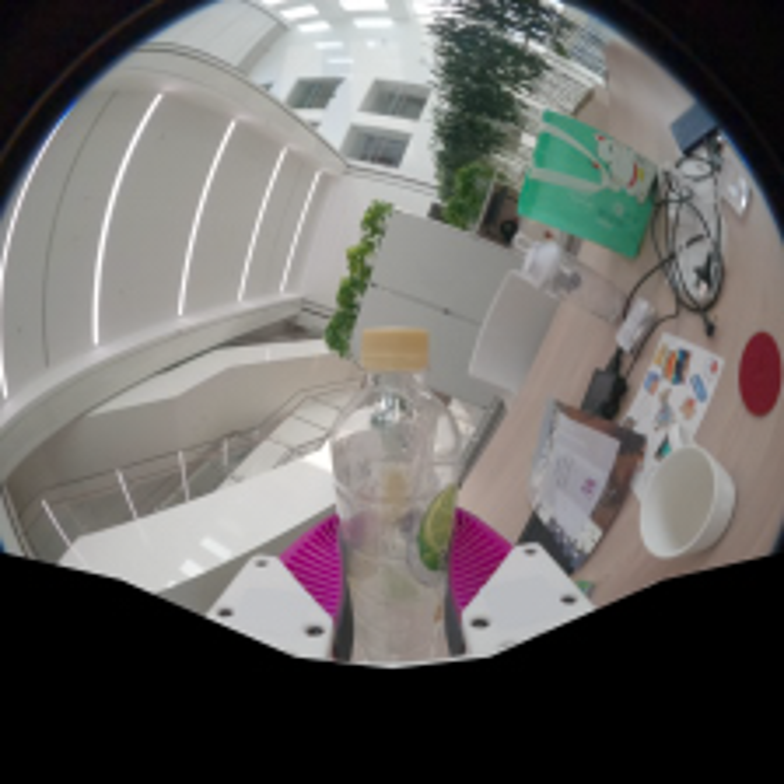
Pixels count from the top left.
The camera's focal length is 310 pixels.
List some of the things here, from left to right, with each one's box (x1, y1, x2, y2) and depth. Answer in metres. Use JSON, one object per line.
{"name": "green plant", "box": [326, 200, 392, 357], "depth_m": 2.920}
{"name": "green plant", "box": [444, 161, 494, 228], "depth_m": 2.358}
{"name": "white chair", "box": [469, 270, 556, 402], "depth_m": 0.881}
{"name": "clear plastic bottle", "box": [514, 234, 626, 322], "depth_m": 0.404}
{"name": "black power adapter", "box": [581, 350, 626, 420], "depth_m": 0.394}

